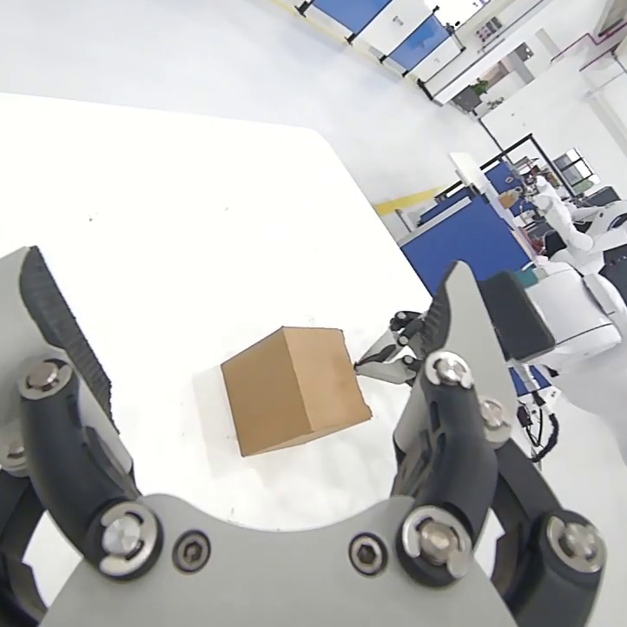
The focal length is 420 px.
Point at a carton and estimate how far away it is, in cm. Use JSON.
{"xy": [293, 387], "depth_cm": 31.4}
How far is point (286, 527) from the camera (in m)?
0.330
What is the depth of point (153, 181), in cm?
43.2
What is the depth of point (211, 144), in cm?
54.6
